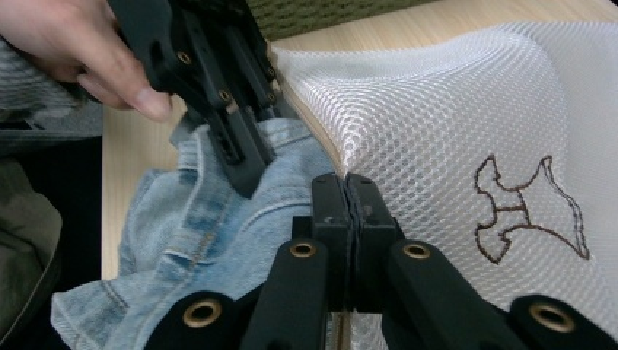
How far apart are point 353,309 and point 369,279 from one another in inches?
0.52

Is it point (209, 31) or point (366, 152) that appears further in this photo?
point (209, 31)

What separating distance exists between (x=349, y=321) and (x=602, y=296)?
0.182 metres

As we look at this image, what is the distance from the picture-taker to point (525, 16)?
1.179ft

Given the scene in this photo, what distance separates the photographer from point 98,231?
0.369 meters

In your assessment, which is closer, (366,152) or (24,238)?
(366,152)

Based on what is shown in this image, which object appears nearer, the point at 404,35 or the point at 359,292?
the point at 359,292

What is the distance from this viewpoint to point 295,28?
1.150ft

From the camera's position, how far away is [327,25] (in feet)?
1.189

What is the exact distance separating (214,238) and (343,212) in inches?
3.29

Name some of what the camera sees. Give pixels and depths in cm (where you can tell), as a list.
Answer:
- denim [220, 225]: 15.1 cm
- mesh [439, 123]

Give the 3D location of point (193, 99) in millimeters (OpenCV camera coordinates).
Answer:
(-53, -35, 145)

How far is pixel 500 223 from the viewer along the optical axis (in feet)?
0.552

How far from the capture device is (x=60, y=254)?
0.355m

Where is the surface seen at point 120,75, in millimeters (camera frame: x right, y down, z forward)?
(-91, -49, 153)

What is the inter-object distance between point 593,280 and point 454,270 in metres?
0.182

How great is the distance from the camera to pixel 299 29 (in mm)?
355

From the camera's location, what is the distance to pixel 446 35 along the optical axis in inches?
13.88
